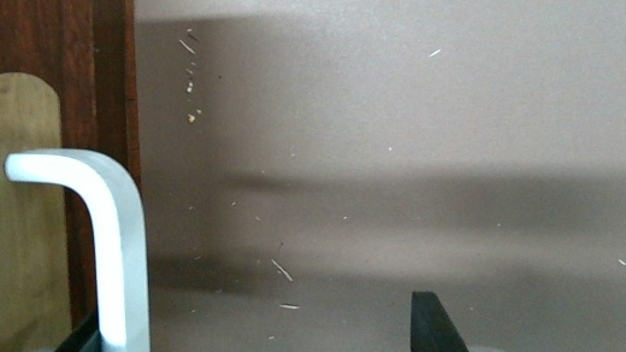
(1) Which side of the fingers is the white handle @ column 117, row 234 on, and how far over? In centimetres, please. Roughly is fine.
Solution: Should be 4 centimetres left.
